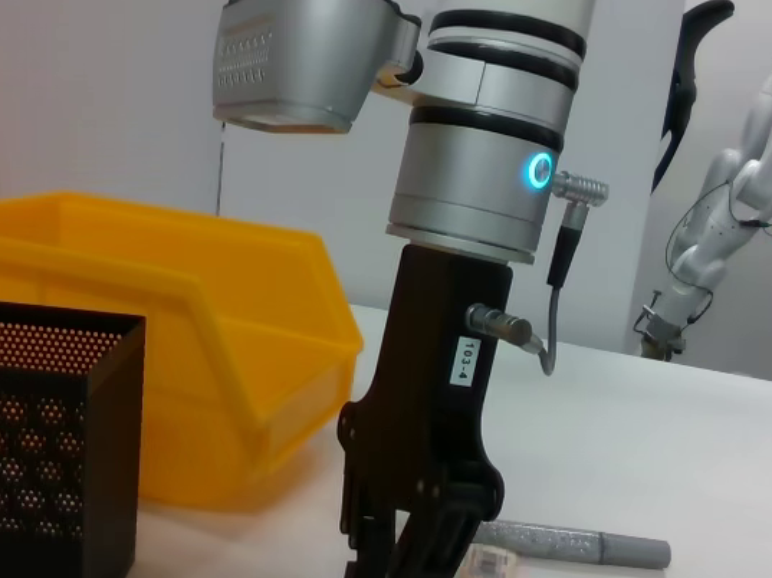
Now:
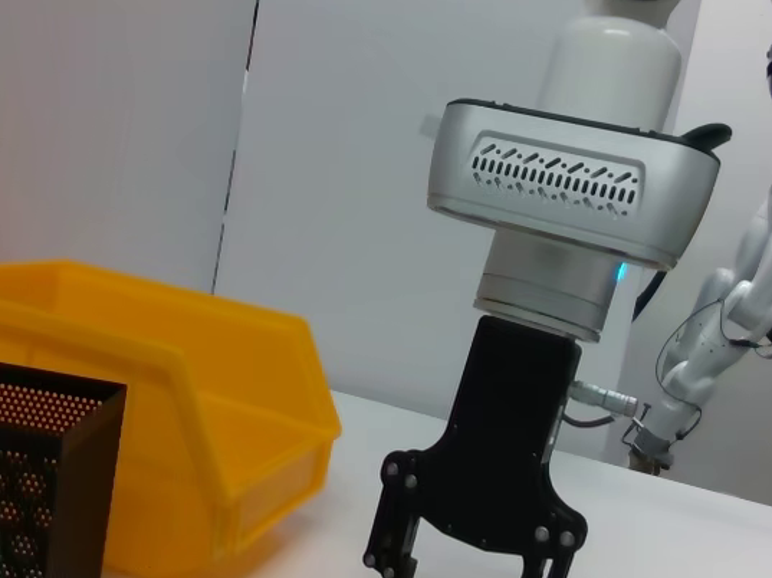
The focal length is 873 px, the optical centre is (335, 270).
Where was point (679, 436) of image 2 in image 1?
[690, 320]
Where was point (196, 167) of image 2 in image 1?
[189, 85]
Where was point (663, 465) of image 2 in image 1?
[675, 349]
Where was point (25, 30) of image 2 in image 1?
out of view
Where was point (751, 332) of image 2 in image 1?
[760, 212]
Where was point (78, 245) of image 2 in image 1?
[77, 175]
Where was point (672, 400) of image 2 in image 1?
[682, 285]
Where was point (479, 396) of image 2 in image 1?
moved
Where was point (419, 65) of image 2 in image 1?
out of view
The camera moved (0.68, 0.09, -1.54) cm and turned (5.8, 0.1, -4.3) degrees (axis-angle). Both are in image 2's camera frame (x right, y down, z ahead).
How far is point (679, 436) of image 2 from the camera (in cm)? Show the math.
In image 1: (690, 320)
Lens distortion: small
With the camera's turn undone = (690, 320) rotated by (-5.8, -0.1, 4.3) degrees = (685, 436)
Disparity in x = 685 - 679 = 6 px, too small to triangulate
Estimated depth ≈ 187.4 cm
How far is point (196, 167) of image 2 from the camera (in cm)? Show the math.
In image 1: (189, 85)
Lens distortion: small
With the camera's turn undone = (189, 85) rotated by (-5.8, -0.1, 4.3) degrees = (201, 165)
Disparity in x = 201 - 196 = 5 px, too small to triangulate
Estimated depth ≈ 80.7 cm
